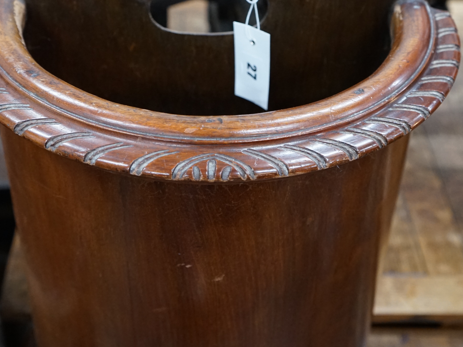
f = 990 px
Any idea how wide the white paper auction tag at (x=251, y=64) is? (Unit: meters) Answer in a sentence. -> Edge to edge, the white paper auction tag at (x=251, y=64) spans 0.027 meters.
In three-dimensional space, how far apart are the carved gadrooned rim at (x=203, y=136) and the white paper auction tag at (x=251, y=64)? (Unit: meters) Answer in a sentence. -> Taking depth into account, the carved gadrooned rim at (x=203, y=136) and the white paper auction tag at (x=251, y=64) are 0.174 meters apart.
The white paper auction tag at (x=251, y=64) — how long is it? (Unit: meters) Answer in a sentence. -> The length of the white paper auction tag at (x=251, y=64) is about 0.060 meters.
